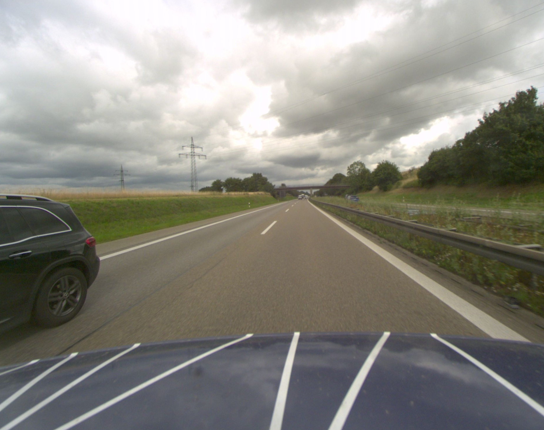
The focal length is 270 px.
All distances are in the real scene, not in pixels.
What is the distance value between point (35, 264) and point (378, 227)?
10125 mm

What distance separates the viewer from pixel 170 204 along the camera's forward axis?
81.3 feet

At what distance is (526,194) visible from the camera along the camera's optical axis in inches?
840

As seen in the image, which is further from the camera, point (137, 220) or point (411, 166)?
point (411, 166)

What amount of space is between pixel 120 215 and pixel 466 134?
36.2 meters

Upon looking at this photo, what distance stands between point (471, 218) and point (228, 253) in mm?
7484

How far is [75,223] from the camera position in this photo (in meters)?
4.13

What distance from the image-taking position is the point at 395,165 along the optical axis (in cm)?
6361

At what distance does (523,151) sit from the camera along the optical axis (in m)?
22.2

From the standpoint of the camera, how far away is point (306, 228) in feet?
43.8

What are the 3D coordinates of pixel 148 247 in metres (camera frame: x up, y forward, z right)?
(-1.15, 10.28, -4.43)

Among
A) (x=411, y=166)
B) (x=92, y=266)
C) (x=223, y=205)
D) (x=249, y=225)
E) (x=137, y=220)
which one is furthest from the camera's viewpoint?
(x=411, y=166)

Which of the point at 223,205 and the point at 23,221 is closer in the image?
the point at 23,221

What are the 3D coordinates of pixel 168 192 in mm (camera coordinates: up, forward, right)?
(2536, 30252, -11118)

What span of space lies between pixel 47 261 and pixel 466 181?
1610 inches

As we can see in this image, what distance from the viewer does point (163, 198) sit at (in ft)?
84.3

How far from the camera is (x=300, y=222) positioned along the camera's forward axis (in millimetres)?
16371

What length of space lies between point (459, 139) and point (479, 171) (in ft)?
17.0

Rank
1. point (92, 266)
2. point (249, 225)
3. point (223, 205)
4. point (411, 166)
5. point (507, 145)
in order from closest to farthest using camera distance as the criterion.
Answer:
point (92, 266)
point (249, 225)
point (507, 145)
point (223, 205)
point (411, 166)

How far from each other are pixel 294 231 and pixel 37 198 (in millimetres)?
14418

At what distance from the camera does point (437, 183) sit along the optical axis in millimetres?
41133

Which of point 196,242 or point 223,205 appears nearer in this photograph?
point 196,242

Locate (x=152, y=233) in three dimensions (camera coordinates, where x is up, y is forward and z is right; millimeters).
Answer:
(-931, 15074, -6286)
